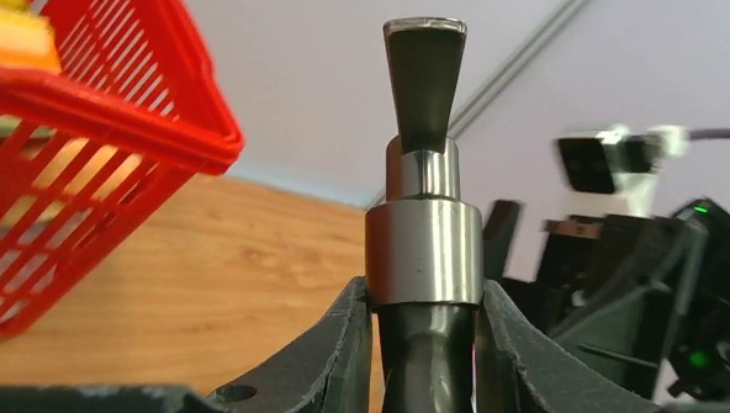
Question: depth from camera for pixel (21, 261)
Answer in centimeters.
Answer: roughly 35.4cm

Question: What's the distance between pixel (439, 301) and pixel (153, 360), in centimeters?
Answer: roughly 43.9cm

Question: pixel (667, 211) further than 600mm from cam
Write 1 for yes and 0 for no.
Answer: 1

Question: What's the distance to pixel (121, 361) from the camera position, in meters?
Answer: roughly 0.470m

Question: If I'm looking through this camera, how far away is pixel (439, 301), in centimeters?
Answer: roughly 12.0cm

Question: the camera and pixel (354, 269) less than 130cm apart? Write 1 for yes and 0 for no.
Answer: 1

